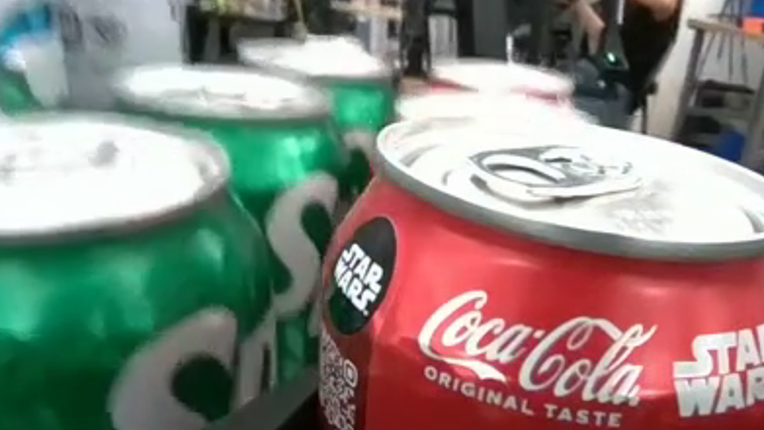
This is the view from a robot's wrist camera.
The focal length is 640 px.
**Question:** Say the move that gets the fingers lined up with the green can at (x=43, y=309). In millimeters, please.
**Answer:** 67 millimeters left, then 23 millimeters up

